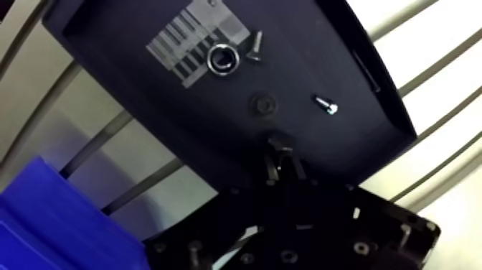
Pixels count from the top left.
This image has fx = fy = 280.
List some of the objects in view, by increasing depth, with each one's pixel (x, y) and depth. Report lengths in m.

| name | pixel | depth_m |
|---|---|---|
| metal screw | [254, 54] | 0.146 |
| silver metal ring | [224, 70] | 0.150 |
| black plastic tray | [320, 81] | 0.162 |
| blue plastic bin | [46, 222] | 0.163 |
| metal screw | [328, 106] | 0.164 |

